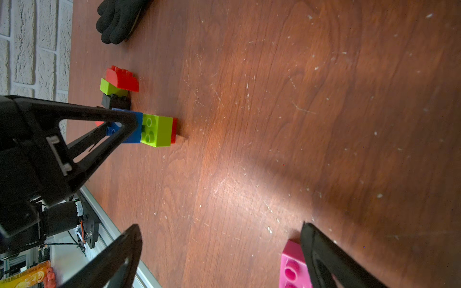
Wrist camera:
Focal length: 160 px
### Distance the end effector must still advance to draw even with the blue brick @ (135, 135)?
9.9 cm

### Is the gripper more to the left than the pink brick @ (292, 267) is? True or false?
true

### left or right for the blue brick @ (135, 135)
left

